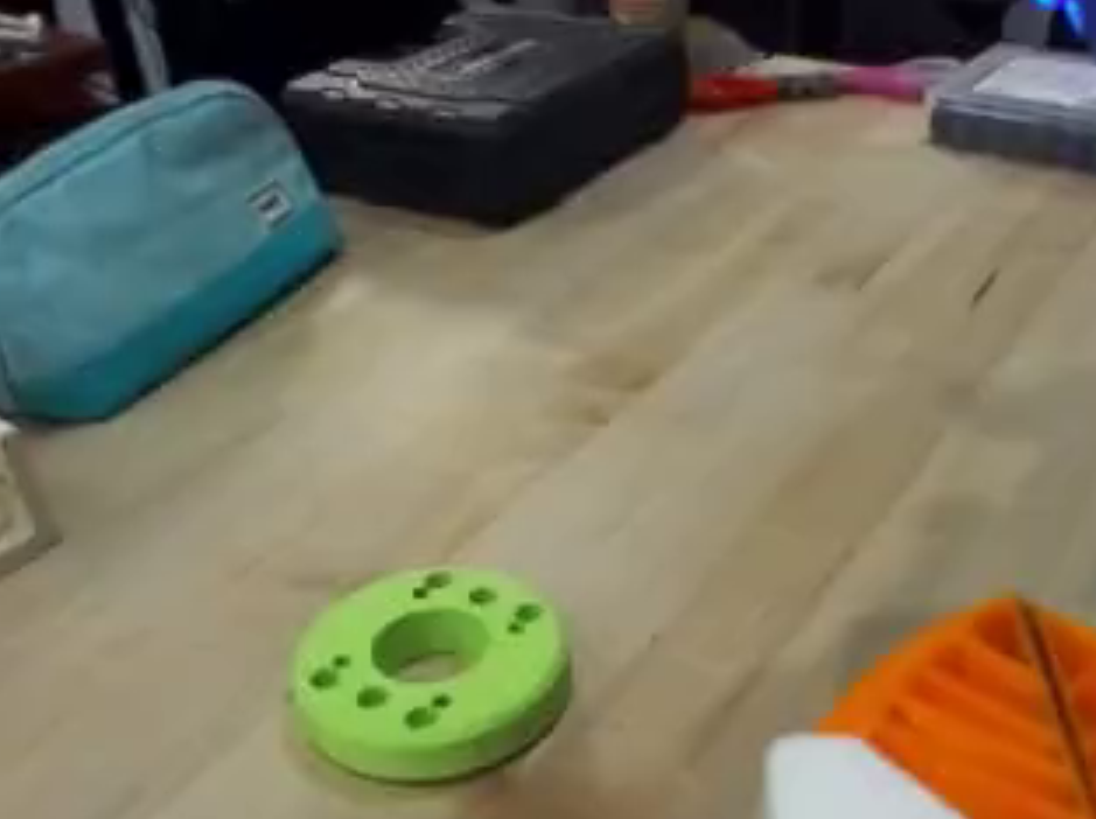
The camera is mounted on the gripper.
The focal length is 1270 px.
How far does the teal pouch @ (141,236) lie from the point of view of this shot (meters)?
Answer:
Measured from the camera, the teal pouch @ (141,236) is 0.589 meters away.
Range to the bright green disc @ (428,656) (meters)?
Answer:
The bright green disc @ (428,656) has a depth from the camera of 0.436 meters.
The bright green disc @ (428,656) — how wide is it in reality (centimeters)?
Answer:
Side to side, the width of the bright green disc @ (428,656) is about 8.7 centimeters.
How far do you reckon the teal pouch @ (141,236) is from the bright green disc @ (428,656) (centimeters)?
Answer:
The straight-line distance between the teal pouch @ (141,236) and the bright green disc @ (428,656) is 29.3 centimeters.
